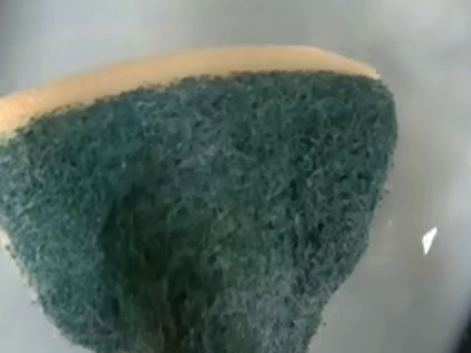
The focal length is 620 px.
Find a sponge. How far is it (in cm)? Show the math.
Location: (179, 171)
Endpoints: (71, 340), (386, 89)
Size in the image = √((386 − 71)² + (340 − 89)²) = 403 px
Real size ≈ 5.3 cm
Distance from the camera = focal length × real size ÷ size in the image = 620 × 5.3 ÷ 403 = 8.2 cm
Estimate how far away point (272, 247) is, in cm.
8.2
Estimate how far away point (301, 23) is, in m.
0.16
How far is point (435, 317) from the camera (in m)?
0.20
